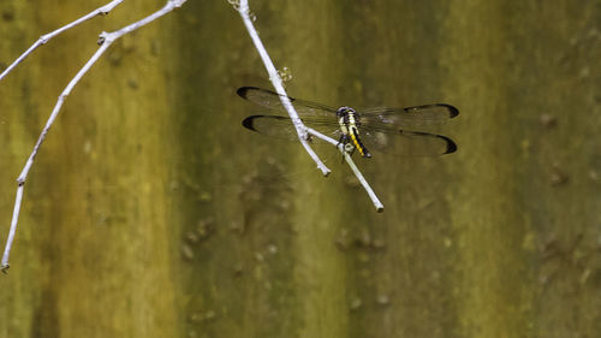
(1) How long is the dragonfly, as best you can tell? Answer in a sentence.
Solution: That's around 8.6 centimeters.
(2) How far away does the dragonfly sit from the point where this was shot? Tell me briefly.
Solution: 43.1 centimeters, roughly.
